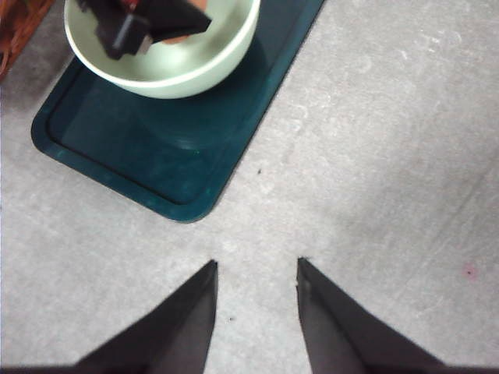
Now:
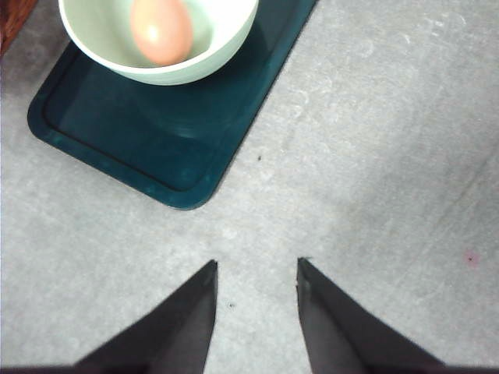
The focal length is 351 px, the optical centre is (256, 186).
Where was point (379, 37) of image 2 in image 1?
[376, 53]
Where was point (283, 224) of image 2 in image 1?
[283, 237]
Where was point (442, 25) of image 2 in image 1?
[438, 41]
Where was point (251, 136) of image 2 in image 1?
[251, 150]
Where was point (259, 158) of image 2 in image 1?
[259, 172]
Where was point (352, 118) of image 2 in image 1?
[351, 132]
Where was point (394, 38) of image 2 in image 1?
[391, 54]
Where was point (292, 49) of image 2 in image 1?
[292, 65]
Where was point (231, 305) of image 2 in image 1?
[231, 318]
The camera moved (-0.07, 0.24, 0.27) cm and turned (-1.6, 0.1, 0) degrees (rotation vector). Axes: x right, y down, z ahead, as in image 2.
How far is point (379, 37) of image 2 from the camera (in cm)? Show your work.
In image 1: (376, 53)
Lens distortion: small
With the camera's turn undone = (376, 53) rotated by (1.6, -0.1, 0) degrees = (377, 42)
Disparity in y = 42 - 37 = 5 px, too small to triangulate
Estimated depth: about 27.1 cm
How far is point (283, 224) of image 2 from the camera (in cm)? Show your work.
In image 1: (283, 237)
Lens distortion: small
With the camera's turn undone = (283, 237) rotated by (1.6, -0.1, 0) degrees = (282, 227)
Disparity in y = 227 - 224 = 3 px, too small to triangulate
Estimated depth: about 25.0 cm
